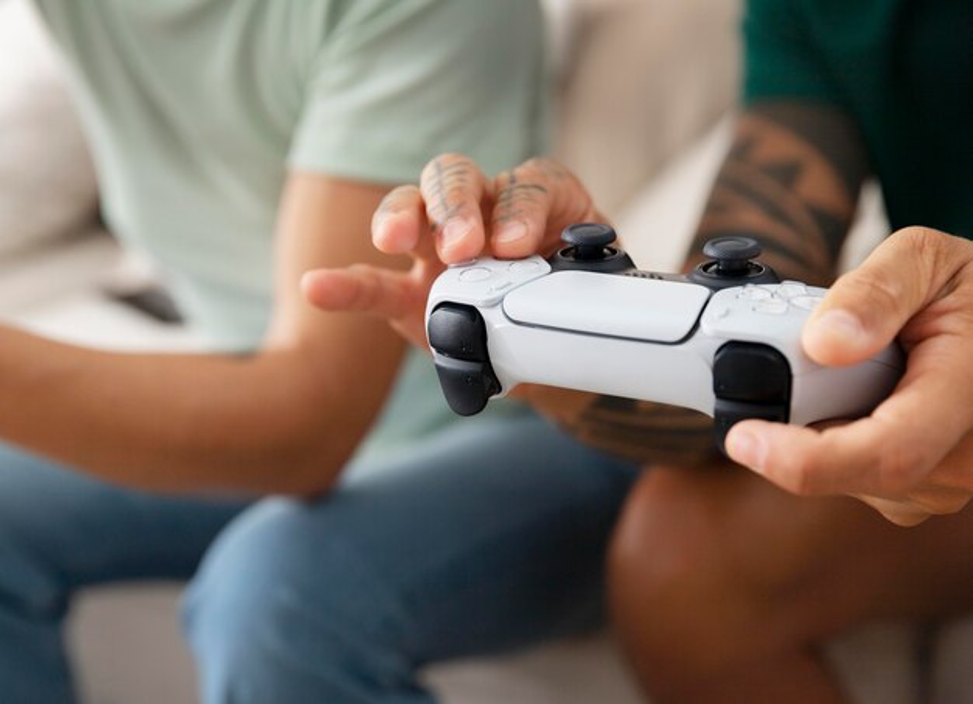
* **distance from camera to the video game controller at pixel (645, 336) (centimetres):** 64.0
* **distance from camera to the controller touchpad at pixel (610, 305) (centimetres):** 64.9
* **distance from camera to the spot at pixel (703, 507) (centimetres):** 86.2
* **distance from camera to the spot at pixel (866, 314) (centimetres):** 62.2
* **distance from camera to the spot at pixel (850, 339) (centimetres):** 61.5
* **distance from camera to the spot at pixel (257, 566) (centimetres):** 90.5
